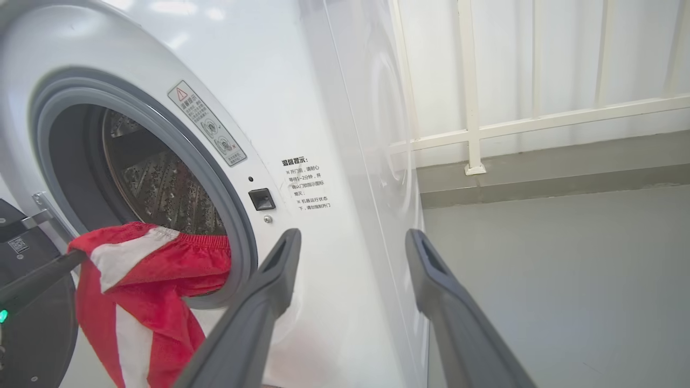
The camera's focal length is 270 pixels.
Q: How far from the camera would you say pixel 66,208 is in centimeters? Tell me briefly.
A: Close to 37.0 centimetres.
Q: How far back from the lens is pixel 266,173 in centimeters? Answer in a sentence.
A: I'd estimate 24.3 centimetres.
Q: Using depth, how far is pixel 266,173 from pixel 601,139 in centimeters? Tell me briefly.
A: 123.7 centimetres
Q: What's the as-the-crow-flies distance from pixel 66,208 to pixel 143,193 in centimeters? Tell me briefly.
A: Roughly 16.6 centimetres.
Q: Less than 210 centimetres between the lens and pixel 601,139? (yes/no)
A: yes
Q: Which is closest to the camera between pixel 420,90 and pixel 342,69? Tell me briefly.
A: Should be pixel 342,69.
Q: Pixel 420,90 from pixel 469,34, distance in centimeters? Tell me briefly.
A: Around 21.8 centimetres.
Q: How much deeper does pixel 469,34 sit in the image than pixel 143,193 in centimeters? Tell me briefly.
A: Roughly 26.3 centimetres farther from the camera.
